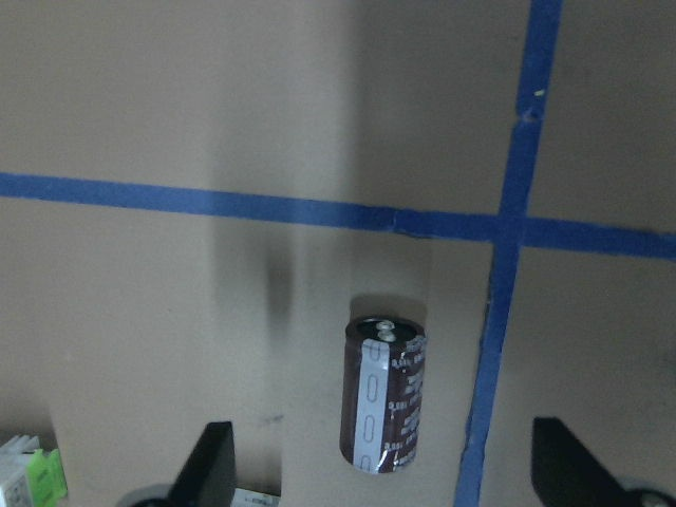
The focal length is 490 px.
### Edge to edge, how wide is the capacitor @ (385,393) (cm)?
about 3 cm

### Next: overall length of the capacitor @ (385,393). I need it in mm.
about 57 mm

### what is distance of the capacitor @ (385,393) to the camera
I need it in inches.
about 7 in

